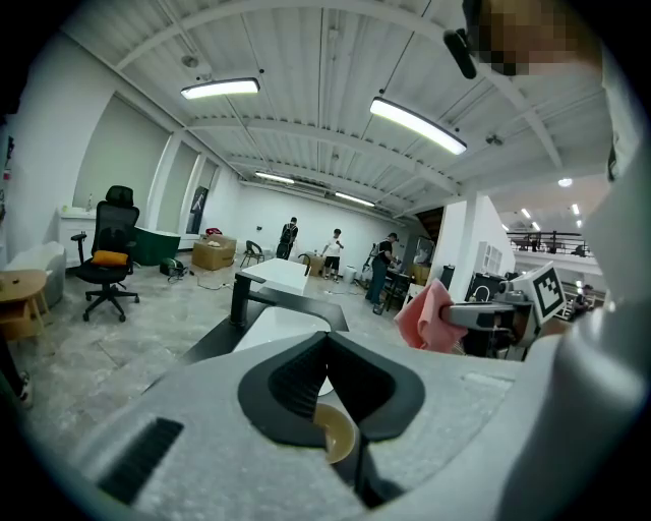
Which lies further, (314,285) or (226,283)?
(314,285)

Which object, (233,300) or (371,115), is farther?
(371,115)

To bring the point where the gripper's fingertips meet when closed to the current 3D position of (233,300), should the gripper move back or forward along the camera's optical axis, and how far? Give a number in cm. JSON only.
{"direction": "forward", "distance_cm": 33.7}

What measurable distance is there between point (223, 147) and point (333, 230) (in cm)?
388.2

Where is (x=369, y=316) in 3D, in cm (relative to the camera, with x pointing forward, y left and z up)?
(267.6, -82.8, -115.4)

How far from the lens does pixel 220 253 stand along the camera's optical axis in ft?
9.087

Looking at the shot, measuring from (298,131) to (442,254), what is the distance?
11.805 ft

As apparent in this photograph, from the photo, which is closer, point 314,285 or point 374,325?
point 374,325

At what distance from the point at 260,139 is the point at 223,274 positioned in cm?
289.9

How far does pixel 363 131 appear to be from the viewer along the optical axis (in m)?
1.989

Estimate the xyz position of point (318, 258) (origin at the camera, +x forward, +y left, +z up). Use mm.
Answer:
(4382, 184, -109)

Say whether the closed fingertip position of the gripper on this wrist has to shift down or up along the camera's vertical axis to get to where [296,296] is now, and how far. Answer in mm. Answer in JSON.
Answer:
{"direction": "down", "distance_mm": 191}

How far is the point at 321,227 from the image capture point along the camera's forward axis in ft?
15.430

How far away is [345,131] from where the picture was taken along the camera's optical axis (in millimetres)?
2096

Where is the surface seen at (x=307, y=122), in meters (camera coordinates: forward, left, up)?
(2.037, 0.287, 2.175)

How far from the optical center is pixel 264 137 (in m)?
2.584

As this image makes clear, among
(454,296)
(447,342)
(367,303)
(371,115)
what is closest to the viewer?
(447,342)

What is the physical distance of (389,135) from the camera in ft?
6.240

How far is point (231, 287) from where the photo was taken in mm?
2258

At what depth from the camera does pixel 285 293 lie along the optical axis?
86.8 cm

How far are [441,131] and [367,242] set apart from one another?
12.416ft

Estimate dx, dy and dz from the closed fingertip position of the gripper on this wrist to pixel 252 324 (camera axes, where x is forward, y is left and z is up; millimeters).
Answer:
(384, 269, -195)

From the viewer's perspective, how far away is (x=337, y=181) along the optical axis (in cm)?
386.5

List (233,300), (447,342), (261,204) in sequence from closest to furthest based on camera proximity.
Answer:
(447,342) → (233,300) → (261,204)

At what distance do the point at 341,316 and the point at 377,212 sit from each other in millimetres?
4609

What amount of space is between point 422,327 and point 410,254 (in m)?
4.606

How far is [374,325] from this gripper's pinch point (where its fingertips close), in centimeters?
269.5
